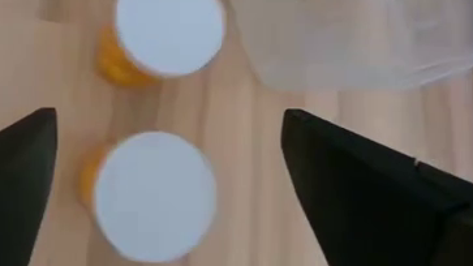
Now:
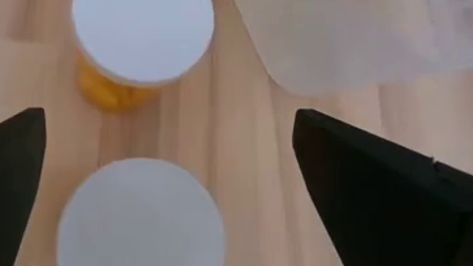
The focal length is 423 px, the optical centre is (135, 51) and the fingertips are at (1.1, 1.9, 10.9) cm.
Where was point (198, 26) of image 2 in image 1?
[209, 34]
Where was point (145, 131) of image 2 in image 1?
[148, 104]
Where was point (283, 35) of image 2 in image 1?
[270, 41]
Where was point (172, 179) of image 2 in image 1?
[178, 153]
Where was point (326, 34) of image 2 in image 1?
[306, 48]
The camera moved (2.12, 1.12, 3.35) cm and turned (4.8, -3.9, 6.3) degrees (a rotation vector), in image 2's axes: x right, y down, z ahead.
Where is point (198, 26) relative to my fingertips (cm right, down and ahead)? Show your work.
In image 1: (209, 34)
Lens distortion: small
Corrected for the turn = (209, 34) rotated by (-4.8, 3.9, -6.3) degrees = (239, 60)
Parallax in x = 239 - 198 = 41 px
Pixels from centre = 239 - 135 = 104 px
Depth = (focal length * move right - pixels from centre * move ahead) / parallax = (423 * 2.12 - 104 * 3.35) / 41 = (896.76 - 348.4) / 41 = 548.36 / 41 = 13.4 cm
Right of the camera = (x - centre x) * depth / focal length = (198 - 135) * 13.4 / 423 = 2.0 cm
Down from the camera = (y - centre y) * depth / focal length = (26 - 51) * 13.4 / 423 = -0.8 cm
Offset = (right, down, depth) - fingertips = (2.0, -0.8, 13.4) - (1.1, 1.9, 10.9) = (0.9, -2.7, 2.5) cm
Would closing now pinch that exact spot? no
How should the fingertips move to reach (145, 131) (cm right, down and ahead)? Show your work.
In image 1: (148, 104)
Lens distortion: small
Corrected for the turn = (148, 104) rotated by (-4.8, 3.9, -6.3) degrees = (185, 137)
Parallax in x = 185 - 145 = 40 px
Pixels from centre = 185 - 135 = 50 px
Depth = (focal length * move right - pixels from centre * move ahead) / parallax = (423 * 2.12 - 50 * 3.35) / 40 = (896.76 - 167.5) / 40 = 729.26 / 40 = 18.2 cm
Right of the camera = (x - centre x) * depth / focal length = (145 - 135) * 18.2 / 423 = 0.4 cm
Down from the camera = (y - centre y) * depth / focal length = (131 - 51) * 18.2 / 423 = 3.4 cm
Offset = (right, down, depth) - fingertips = (0.4, 3.4, 18.2) - (1.1, 1.9, 10.9) = (-0.7, 1.5, 7.3) cm
Would closing now pinch that exact spot? no
